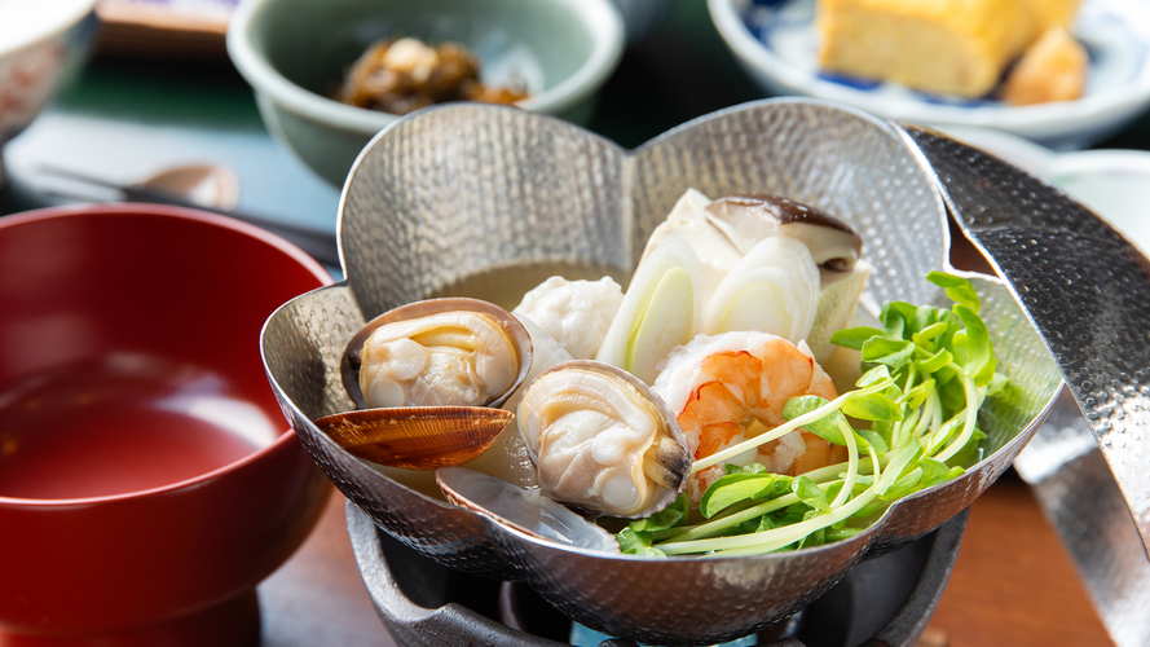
1. What gripper opening do I need for the white leek slice at (644, 298)?
[A] 4.4cm
[B] 0.5cm
[C] 1.1cm
[D] 2.2cm
D
2. What is the distance between the camera and the shrimp?
[A] 144.0cm
[B] 33.0cm
[C] 15.8cm
[D] 68.9cm
B
3. Give me the width of the shrimp, please.
[A] 4.7cm
[B] 6.7cm
A
4. Please report the distance between the lens and the open clam shell at (417, 435).
[A] 10.7cm
[B] 30.4cm
[C] 21.5cm
[D] 15.2cm
B
5. Is it the chopsticks or the white leek slice at (644, 298) that's farther from the camera?
[A] the chopsticks
[B] the white leek slice
A
6. From the image, estimate how long the open clam shell at (417, 435) really is.
[A] 3.2cm
[B] 4.5cm
B
